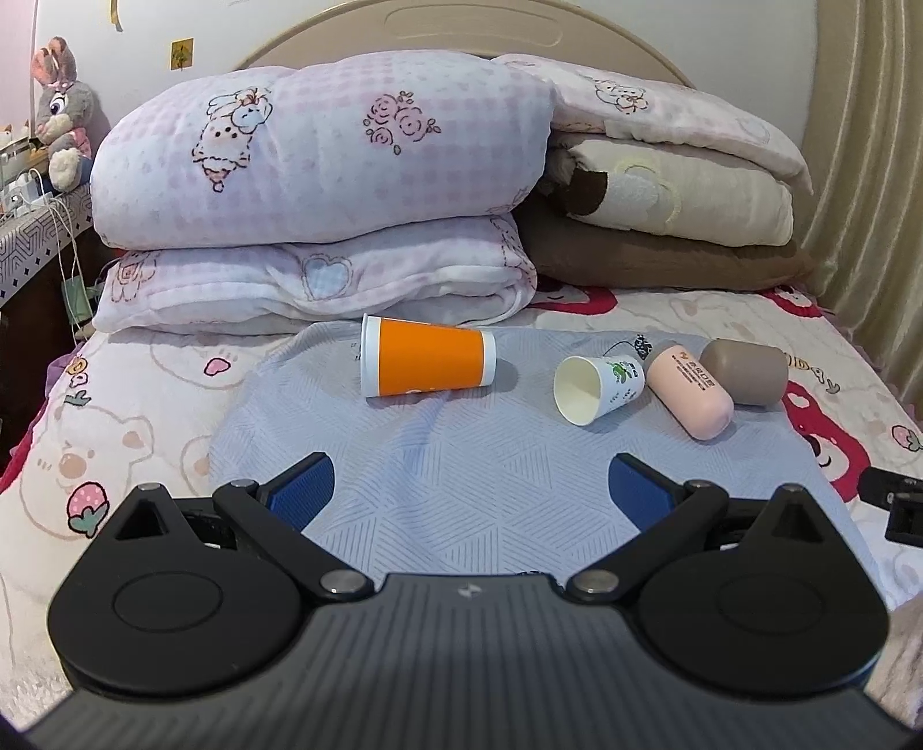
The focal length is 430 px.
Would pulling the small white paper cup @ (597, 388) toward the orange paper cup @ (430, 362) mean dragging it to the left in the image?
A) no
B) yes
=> B
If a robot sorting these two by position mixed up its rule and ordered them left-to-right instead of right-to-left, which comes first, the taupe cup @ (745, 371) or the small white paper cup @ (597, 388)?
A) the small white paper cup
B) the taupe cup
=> A
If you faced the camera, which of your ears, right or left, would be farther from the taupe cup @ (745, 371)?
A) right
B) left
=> A
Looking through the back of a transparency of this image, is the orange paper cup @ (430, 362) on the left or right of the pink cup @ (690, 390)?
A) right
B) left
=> A
